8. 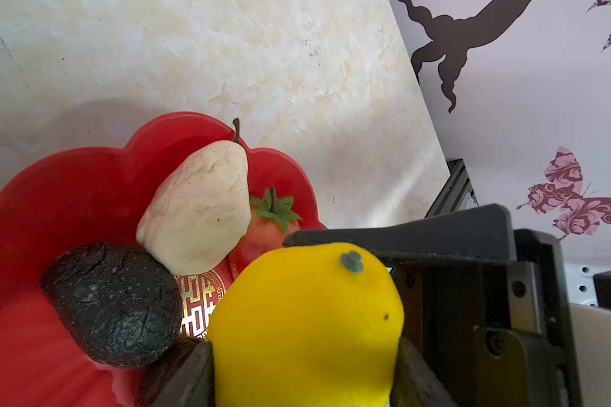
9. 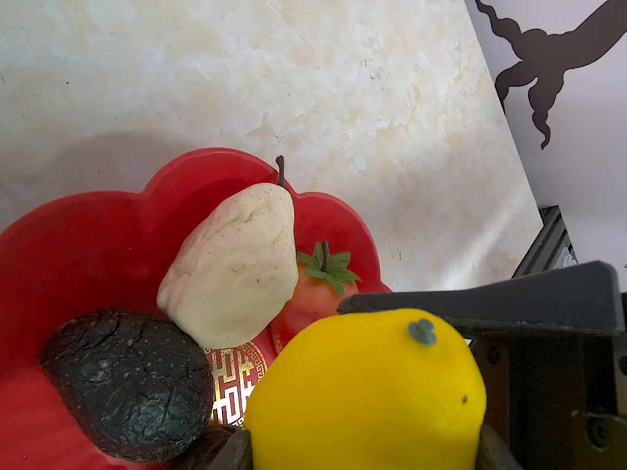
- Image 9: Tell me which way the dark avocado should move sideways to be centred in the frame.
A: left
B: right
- B: right
